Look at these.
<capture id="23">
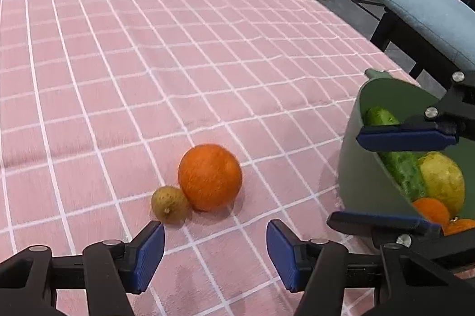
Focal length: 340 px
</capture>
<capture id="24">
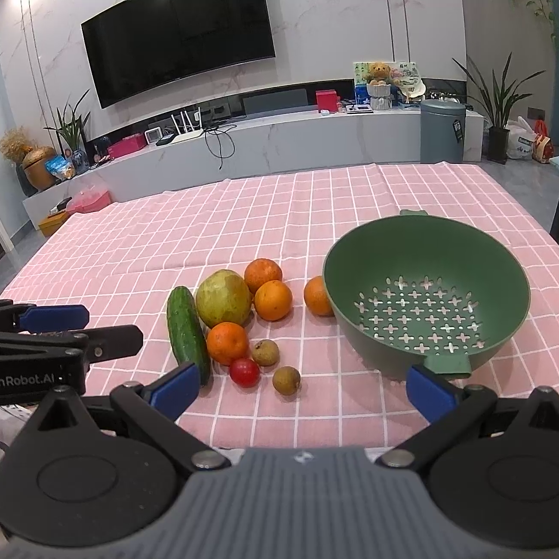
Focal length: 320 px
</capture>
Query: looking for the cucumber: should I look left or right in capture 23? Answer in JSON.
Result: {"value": "right"}
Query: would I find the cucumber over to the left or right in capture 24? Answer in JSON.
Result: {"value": "left"}
